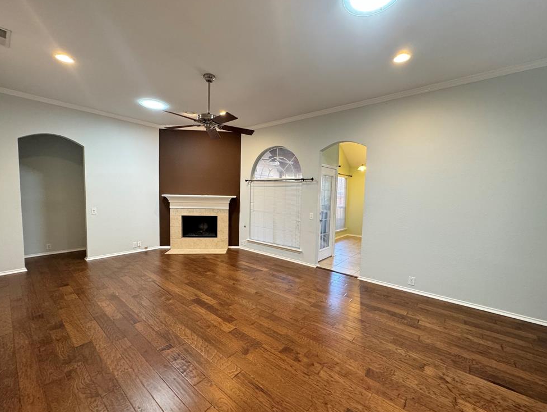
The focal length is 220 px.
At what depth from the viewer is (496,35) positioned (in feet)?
7.23

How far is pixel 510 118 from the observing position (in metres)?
2.82

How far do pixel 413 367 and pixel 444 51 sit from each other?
3.29 m

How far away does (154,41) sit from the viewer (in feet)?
7.85

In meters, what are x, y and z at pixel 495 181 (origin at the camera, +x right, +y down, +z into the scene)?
(2.93, -0.32, 2.91)

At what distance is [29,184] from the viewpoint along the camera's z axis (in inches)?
184

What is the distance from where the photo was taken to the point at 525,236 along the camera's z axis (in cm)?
276

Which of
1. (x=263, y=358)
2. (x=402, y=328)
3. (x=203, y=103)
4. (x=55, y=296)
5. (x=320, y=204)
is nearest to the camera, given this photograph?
(x=263, y=358)

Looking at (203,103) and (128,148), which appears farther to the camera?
(128,148)

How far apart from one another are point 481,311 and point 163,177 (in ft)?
21.8

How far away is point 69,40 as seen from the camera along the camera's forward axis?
2.40m

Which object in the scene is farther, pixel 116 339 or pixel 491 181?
pixel 491 181

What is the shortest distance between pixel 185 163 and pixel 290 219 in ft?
10.2

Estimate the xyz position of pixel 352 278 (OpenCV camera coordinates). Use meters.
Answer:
(1.47, 1.35, 4.06)

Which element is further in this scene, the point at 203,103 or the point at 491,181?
the point at 203,103

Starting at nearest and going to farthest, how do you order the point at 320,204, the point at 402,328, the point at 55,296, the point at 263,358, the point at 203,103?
the point at 263,358, the point at 402,328, the point at 55,296, the point at 203,103, the point at 320,204

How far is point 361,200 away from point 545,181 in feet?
18.2

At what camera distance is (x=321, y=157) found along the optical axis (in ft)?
15.0

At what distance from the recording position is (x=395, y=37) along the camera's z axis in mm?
2256

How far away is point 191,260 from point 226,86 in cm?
353

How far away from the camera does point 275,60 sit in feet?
8.75

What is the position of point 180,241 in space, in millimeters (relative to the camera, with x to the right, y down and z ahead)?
(-2402, 917, 5600)

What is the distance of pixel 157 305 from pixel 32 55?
137 inches
